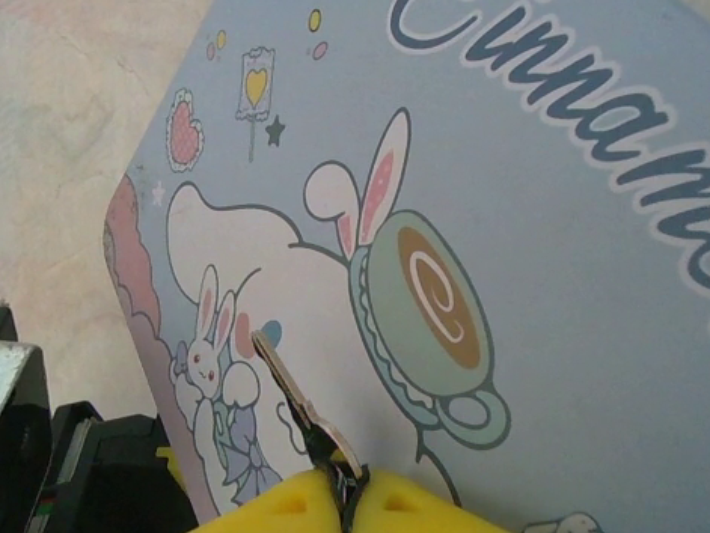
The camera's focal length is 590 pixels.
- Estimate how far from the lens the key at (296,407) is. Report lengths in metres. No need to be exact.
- Looks like 0.10 m.
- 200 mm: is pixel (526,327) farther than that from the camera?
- No.
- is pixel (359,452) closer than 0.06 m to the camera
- No.
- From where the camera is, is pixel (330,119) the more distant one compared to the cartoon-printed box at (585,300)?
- Yes.
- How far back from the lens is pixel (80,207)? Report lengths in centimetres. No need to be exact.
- The depth is 36 cm.
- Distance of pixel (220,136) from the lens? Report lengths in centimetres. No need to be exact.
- Roughly 13 cm.
